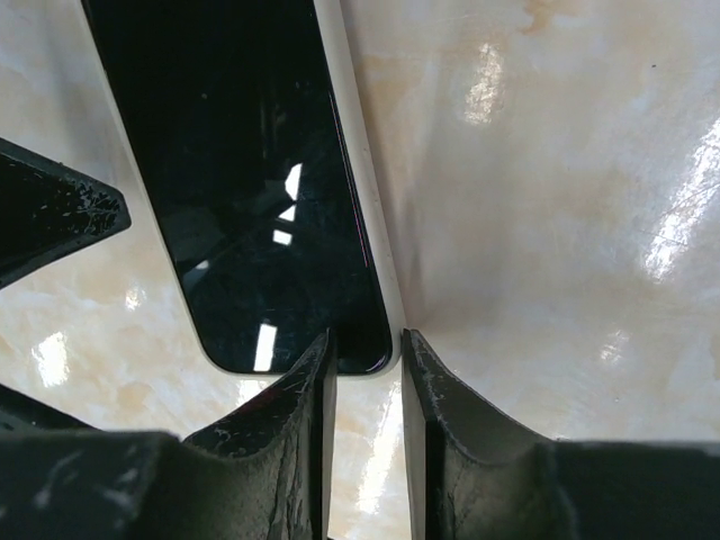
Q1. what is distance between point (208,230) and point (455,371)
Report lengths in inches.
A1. Roughly 3.5 in.

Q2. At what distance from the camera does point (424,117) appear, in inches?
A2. Roughly 5.1 in.

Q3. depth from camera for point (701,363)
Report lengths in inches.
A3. Roughly 5.0 in.

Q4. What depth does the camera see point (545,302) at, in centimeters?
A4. Roughly 13.7 cm.

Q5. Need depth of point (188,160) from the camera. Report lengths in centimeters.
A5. Roughly 14.5 cm.

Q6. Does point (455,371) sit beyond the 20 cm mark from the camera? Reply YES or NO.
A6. NO.

